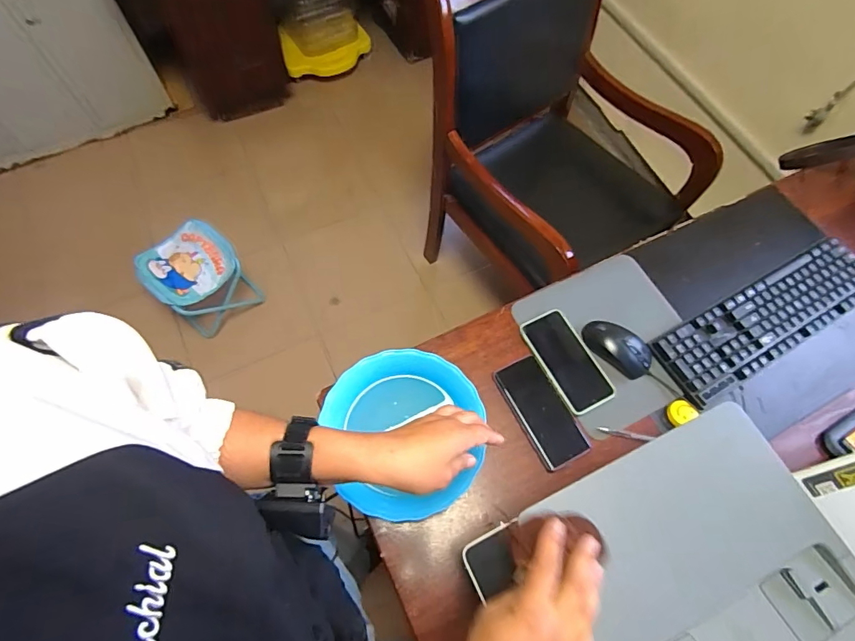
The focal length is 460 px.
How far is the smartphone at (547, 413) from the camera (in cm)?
68.5
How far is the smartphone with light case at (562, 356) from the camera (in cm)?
71.9
